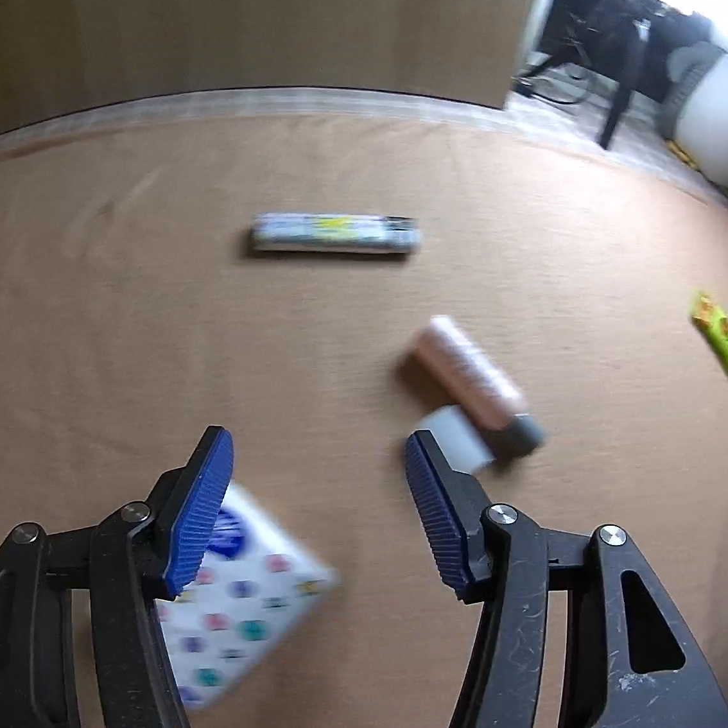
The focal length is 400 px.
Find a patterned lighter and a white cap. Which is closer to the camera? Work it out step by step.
Patterned lighter: pixel (337, 232), depth ≈ 19.3 cm
White cap: pixel (456, 440), depth ≈ 14.5 cm
Comparison: 14.5 < 19.3
Closer: white cap
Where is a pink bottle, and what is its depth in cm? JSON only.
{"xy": [472, 375], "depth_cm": 15.2}
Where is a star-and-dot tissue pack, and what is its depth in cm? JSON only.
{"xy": [247, 594], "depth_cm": 12.5}
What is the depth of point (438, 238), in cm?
20.8
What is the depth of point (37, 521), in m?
0.128
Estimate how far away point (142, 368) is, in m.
0.167
